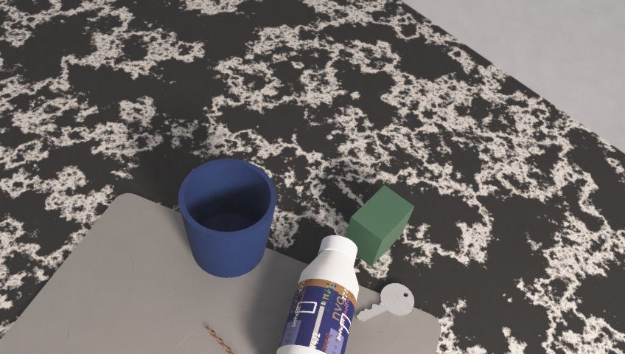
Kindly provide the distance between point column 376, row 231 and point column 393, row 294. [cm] Roughly 5.5 cm.
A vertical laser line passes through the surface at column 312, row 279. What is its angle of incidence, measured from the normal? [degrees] Roughly 34 degrees.
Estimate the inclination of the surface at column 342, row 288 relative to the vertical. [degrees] Roughly 65 degrees.
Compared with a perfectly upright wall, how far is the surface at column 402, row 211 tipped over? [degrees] Roughly 89 degrees.
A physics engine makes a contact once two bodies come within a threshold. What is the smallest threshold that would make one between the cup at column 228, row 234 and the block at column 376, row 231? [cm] Roughly 6.4 cm.
